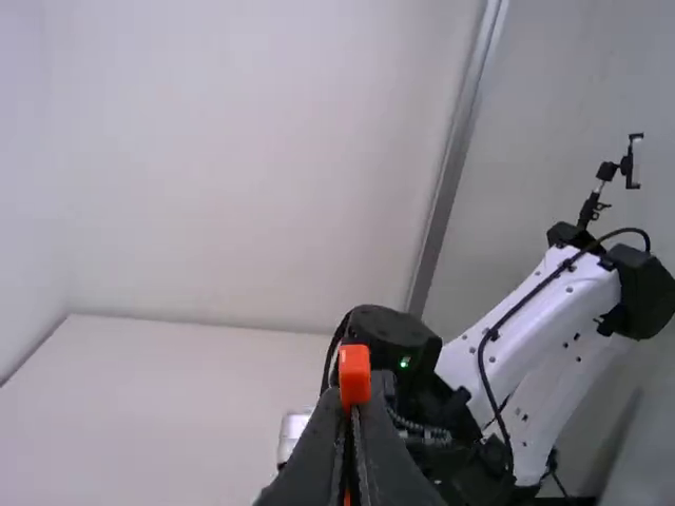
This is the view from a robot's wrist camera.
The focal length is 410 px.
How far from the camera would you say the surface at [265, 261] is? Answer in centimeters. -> Depth: 93.9 centimeters.
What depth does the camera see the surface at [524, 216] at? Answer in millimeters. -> It's 971 millimeters away.
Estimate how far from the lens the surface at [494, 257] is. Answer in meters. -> It's roughly 1.004 meters from the lens.
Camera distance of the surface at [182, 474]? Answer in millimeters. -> It's 591 millimeters away.
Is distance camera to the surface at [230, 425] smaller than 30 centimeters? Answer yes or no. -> no
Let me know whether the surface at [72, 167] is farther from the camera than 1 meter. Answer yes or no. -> no
